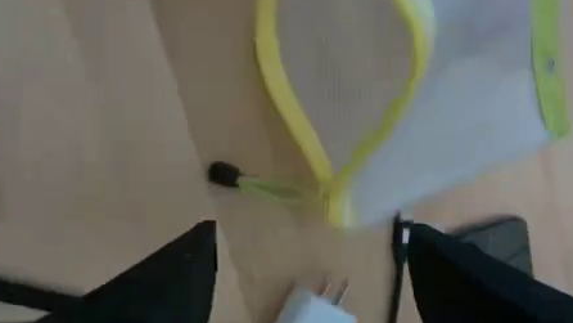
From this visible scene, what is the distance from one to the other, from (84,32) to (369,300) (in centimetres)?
23.8

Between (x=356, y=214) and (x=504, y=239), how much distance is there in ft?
0.41

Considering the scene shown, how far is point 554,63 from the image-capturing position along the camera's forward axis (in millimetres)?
348

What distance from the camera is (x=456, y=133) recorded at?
0.31 metres

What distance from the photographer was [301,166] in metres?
0.26

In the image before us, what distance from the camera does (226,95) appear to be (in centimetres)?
24.4

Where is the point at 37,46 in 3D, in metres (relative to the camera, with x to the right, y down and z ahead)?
(-0.126, -0.058, 0.207)

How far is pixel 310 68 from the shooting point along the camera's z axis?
264 mm

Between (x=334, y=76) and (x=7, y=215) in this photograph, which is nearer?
(x=7, y=215)

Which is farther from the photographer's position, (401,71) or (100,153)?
(401,71)

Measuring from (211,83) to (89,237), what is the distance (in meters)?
0.11

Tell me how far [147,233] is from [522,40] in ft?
1.03

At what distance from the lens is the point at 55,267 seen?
0.694 ft

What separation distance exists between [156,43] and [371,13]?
14.3 cm

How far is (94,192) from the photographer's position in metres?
0.22

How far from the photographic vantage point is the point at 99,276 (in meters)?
0.22

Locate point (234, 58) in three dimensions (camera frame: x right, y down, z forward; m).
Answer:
(-0.031, -0.060, 0.246)

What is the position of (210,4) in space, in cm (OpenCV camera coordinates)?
(-4.4, -9.0, 24.0)

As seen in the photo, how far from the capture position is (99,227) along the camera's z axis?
21.9 centimetres

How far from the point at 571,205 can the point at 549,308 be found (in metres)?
0.35

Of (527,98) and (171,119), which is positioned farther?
(527,98)
